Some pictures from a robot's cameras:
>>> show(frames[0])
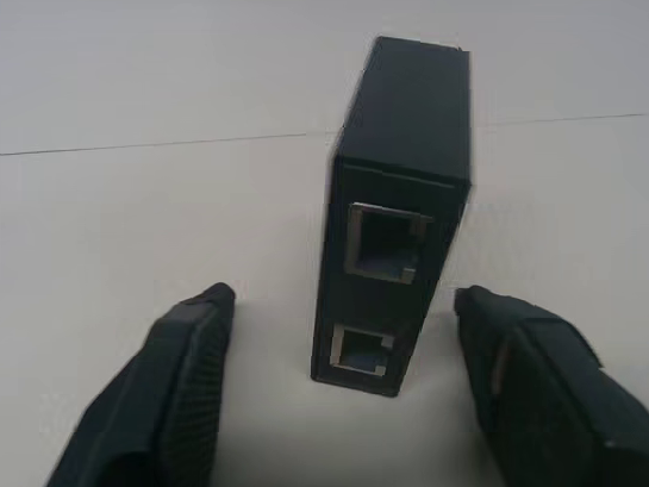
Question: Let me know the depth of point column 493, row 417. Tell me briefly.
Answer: Looks like 8.4 cm.

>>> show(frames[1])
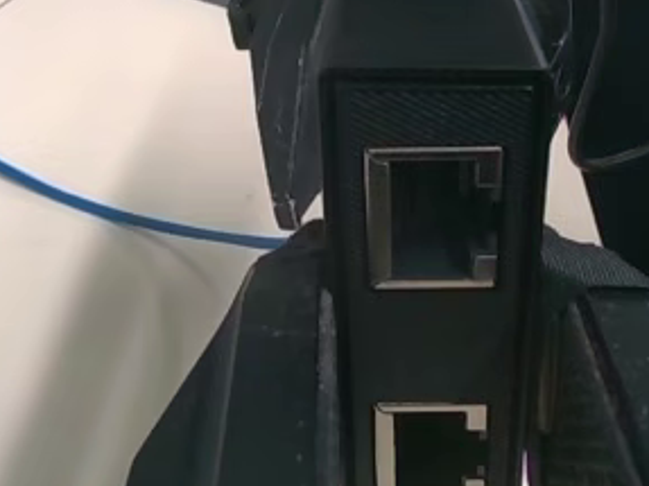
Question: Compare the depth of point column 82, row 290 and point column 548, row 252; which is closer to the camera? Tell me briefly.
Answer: Point column 548, row 252.

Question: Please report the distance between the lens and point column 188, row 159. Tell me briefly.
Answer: Roughly 45.5 cm.

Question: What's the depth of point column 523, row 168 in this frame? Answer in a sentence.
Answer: I'd estimate 7.7 cm.

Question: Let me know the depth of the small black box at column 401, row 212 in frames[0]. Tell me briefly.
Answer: Roughly 7.0 cm.

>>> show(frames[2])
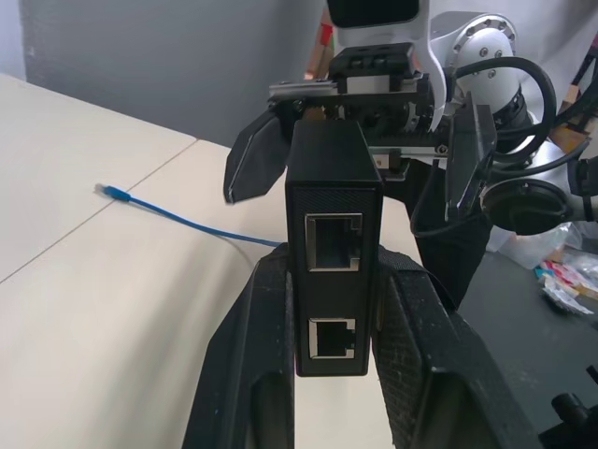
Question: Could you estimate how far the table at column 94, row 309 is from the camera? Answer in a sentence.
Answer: It's roughly 28.5 cm from the lens.

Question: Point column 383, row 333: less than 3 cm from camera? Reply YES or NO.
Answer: NO.

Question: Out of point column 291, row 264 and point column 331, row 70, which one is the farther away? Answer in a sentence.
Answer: Point column 331, row 70 is the more distant one.

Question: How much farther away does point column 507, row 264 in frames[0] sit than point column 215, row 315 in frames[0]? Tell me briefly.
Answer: Just about 3.4 cm.

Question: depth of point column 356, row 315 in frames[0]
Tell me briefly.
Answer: Close to 8.3 cm.

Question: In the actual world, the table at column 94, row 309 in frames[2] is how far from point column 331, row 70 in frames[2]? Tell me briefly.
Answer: Somewhere around 25.2 cm.

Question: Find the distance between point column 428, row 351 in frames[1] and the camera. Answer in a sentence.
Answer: I'd estimate 8.4 cm.

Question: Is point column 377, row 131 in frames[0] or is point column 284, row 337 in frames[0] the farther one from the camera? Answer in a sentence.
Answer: I'd go with point column 284, row 337 in frames[0].

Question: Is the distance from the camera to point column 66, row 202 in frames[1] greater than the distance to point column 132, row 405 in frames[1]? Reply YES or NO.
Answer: YES.

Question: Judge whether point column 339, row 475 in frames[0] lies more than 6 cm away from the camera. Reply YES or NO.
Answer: YES.

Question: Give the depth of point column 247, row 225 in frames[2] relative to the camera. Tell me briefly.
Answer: 44.8 cm.

